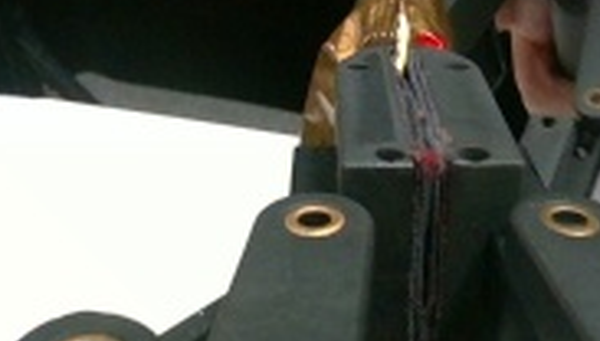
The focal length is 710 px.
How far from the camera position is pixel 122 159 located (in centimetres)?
51.7

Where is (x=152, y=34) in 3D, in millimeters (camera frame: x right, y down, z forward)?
(-313, -291, 1510)

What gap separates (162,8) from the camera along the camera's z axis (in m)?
1.463

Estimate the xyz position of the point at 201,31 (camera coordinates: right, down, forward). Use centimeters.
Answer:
(-20.3, -29.0, 146.2)

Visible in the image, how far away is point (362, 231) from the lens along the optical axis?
0.237 ft

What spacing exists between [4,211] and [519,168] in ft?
1.627

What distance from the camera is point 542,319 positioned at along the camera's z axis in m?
0.067

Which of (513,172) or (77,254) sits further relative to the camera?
(77,254)

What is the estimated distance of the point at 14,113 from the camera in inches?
23.93

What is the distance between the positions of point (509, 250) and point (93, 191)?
1.501ft

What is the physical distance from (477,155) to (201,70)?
1470 millimetres

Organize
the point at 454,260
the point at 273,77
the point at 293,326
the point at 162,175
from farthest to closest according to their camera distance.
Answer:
the point at 273,77 > the point at 162,175 > the point at 454,260 > the point at 293,326

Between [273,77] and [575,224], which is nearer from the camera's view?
[575,224]

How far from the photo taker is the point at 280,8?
53.98 inches

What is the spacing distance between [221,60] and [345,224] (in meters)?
1.445

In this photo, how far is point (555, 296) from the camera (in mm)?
64

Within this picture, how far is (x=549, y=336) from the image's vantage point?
0.215ft

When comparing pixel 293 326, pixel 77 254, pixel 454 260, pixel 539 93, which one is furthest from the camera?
pixel 77 254

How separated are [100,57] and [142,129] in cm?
112.6

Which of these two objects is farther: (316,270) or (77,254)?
(77,254)

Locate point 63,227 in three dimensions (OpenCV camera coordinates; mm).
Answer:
(-157, 37, 489)

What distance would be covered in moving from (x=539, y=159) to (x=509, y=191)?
2.79 inches

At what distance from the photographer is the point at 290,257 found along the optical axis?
2.72 inches
